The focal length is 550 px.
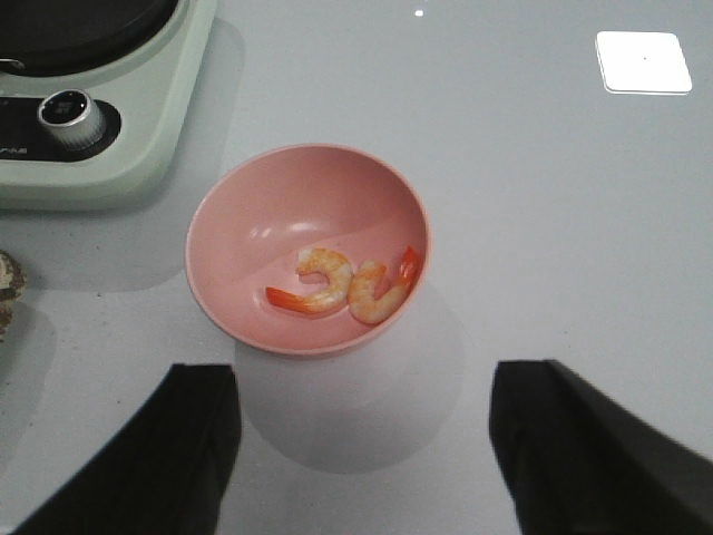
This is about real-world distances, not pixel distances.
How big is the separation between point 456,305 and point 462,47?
0.236 meters

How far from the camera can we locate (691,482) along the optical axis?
0.072 metres

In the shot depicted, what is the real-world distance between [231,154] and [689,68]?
14.38 inches

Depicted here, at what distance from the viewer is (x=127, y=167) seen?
330 millimetres

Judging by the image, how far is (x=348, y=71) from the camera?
0.448 m

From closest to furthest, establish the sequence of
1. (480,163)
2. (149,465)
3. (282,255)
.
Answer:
(149,465) → (282,255) → (480,163)

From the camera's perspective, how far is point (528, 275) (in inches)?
13.84

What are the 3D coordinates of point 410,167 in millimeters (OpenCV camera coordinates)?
(41, -63, 398)

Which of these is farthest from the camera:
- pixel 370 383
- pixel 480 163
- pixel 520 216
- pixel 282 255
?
pixel 480 163

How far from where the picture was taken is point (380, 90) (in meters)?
0.437

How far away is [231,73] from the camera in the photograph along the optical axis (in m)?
0.451

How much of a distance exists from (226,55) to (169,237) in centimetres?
18.0

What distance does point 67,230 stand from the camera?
0.378 m

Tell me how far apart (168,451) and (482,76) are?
0.417 m

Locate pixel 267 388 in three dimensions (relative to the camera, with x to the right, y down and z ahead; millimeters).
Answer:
(-50, 78, 321)

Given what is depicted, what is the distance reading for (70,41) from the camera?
363 mm

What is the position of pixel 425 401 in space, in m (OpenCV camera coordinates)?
(0.041, 0.084, 0.314)

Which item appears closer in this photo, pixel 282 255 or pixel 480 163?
pixel 282 255

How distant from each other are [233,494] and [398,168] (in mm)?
237

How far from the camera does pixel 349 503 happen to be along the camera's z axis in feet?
0.949

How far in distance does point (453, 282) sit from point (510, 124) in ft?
0.469

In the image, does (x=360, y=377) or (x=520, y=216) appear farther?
(x=520, y=216)

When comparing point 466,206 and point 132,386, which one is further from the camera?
point 466,206
